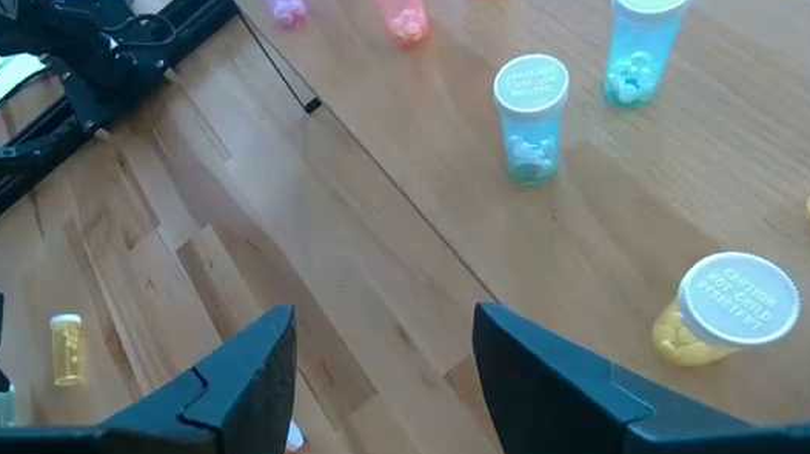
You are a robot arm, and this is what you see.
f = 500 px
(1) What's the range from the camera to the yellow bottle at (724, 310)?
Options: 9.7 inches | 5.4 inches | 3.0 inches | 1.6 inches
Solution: 5.4 inches
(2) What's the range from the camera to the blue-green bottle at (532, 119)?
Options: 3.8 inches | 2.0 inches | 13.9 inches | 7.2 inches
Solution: 7.2 inches
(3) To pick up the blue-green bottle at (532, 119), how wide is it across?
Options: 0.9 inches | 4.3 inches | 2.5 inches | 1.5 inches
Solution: 0.9 inches
